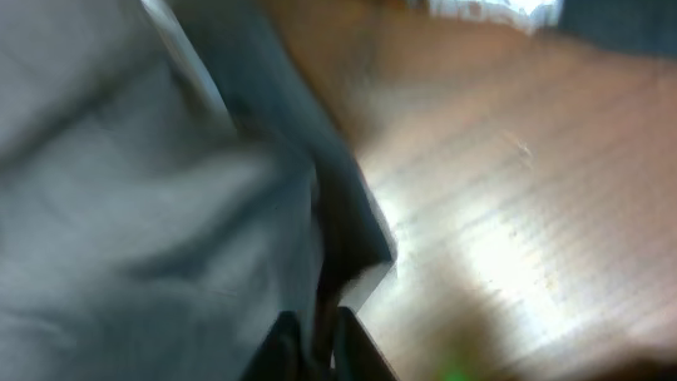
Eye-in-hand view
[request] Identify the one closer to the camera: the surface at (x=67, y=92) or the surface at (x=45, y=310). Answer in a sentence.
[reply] That would be the surface at (x=67, y=92).
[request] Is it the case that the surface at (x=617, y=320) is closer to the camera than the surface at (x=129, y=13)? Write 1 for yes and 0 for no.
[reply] 0
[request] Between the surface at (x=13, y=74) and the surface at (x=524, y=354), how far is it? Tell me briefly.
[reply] Somewhere around 24.6 centimeters.
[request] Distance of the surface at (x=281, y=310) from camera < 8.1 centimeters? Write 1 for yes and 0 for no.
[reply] 0
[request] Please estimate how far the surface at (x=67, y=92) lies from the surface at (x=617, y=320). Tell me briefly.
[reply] Around 24.6 centimeters, point to point.
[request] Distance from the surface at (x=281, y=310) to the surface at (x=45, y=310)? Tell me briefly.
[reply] 11.7 centimeters or so.
